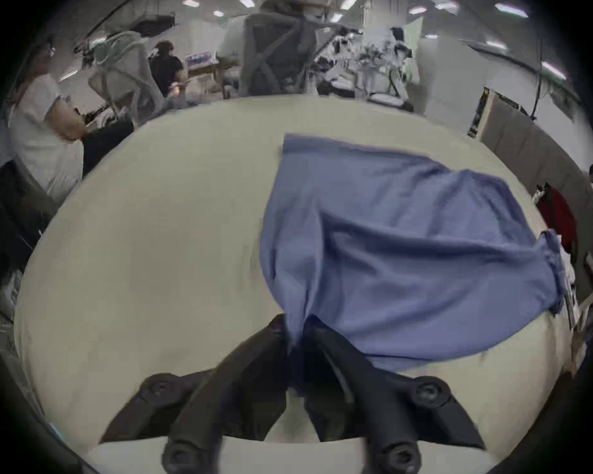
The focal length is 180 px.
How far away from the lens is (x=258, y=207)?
20.6 centimetres

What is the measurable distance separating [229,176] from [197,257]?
0.444ft

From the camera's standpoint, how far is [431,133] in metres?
0.49

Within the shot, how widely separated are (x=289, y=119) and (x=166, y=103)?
116.4 cm

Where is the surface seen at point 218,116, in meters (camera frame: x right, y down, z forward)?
(-0.256, -0.398, 0.482)

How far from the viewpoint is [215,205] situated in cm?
20.8

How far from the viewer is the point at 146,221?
0.19 m

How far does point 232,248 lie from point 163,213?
12.7cm

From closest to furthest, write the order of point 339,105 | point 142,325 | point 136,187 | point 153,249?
point 142,325, point 153,249, point 136,187, point 339,105

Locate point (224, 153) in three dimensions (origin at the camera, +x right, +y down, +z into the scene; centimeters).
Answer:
(-13.1, -15.4, 29.5)

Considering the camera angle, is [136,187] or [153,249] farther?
[136,187]

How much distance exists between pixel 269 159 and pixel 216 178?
8.9cm

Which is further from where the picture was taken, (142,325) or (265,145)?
(265,145)

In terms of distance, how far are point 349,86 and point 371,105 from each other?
2906 millimetres

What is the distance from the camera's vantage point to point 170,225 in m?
0.19

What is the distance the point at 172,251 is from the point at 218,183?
11.7 cm

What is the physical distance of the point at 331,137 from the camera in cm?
34.1

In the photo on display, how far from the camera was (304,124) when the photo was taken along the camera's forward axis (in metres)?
0.39

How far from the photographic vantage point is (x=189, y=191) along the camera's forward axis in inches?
8.99

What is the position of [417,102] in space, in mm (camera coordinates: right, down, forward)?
(2092, -2314, 2114)

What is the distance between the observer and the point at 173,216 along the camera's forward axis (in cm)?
19.8

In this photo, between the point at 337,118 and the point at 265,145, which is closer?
the point at 265,145

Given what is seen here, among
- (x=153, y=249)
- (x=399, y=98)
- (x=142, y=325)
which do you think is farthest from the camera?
(x=399, y=98)
